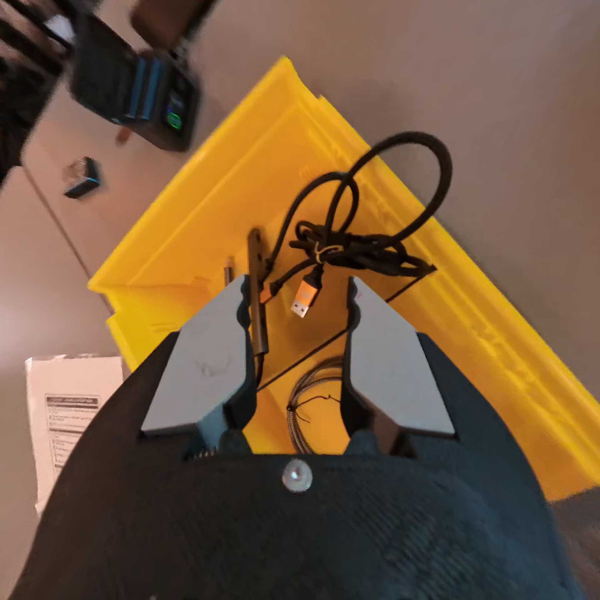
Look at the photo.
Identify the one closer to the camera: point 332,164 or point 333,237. Point 333,237
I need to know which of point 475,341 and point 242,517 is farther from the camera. Point 475,341
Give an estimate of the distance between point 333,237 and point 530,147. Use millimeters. About 171 millimetres
